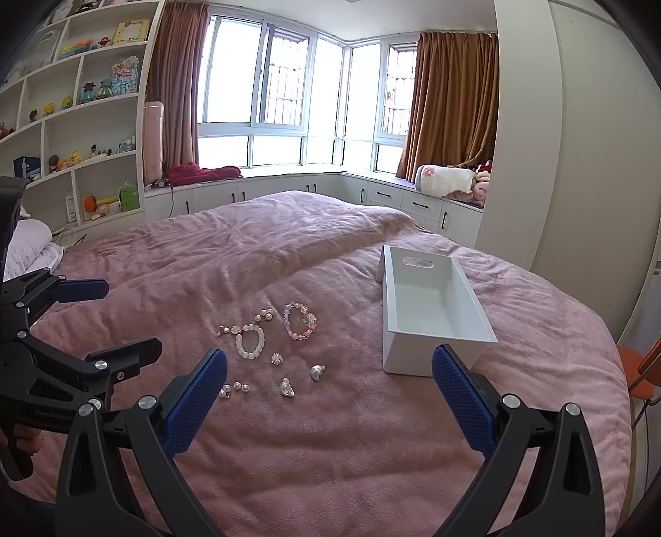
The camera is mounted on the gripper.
Pixel (347, 455) — depth, in centimetres? Tell me briefly.
Answer: Pixel (347, 455) sits 26.4 centimeters from the camera.
Next: depth of pixel (364, 310) minus depth of pixel (317, 388). In centimetres, please. Tell me briefly.
Answer: Relative to pixel (317, 388), pixel (364, 310) is further back by 16.8 centimeters.
Guess how far pixel (144, 179) is from the lens. In centimetres, please. Tell me briefly.
Answer: In camera coordinates, pixel (144, 179) has a depth of 125.0 centimeters.
Please tell me whether pixel (539, 234) or pixel (293, 176) is farther from the camera. Tell me briefly.
Answer: Of pixel (539, 234) and pixel (293, 176), the one sitting further away is pixel (293, 176).
What's the straight distance from pixel (144, 179) over to pixel (364, 310), in centimetres? Tell me briefly.
Answer: The distance from pixel (144, 179) to pixel (364, 310) is 163.7 centimeters.
What depth does the camera see pixel (400, 473) at, in centimetres? Tell me briefly.
Answer: Looking through the camera, pixel (400, 473) is about 23.7 centimeters away.
